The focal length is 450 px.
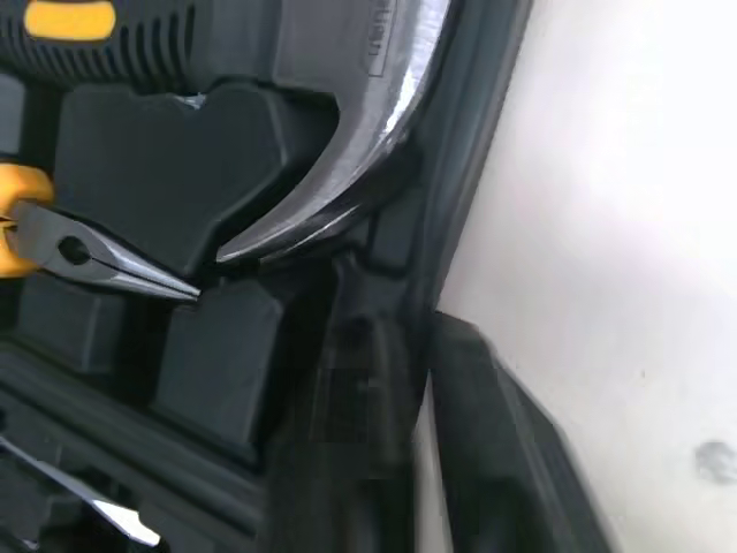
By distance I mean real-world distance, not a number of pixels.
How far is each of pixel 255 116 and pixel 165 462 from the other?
0.276 ft

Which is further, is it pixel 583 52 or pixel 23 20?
pixel 23 20

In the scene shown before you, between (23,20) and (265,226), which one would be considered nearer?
(265,226)

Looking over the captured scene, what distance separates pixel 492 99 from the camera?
0.289ft

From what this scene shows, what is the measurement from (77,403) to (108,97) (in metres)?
0.083

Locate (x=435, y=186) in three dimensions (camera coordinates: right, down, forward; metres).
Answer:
(0.014, -0.018, 0.092)

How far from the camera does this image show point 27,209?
0.128 m

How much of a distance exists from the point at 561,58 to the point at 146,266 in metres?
0.109

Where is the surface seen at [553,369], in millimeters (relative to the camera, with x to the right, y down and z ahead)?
(45, 22, 107)

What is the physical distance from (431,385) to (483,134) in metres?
0.050

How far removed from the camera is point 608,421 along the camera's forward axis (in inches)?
4.06

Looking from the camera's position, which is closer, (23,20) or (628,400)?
(628,400)

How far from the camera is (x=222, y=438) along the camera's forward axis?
0.331ft

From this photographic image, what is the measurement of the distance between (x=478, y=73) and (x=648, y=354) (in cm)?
7.1

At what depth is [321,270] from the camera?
0.335ft

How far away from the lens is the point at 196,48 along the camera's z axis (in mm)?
106

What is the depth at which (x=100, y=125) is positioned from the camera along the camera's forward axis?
0.120 meters

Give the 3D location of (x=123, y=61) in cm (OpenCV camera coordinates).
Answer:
(-6.2, -5.5, 11.5)

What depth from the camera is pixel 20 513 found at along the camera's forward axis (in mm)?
145

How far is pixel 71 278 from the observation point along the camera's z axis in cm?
12.2

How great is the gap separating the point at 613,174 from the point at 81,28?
0.458ft
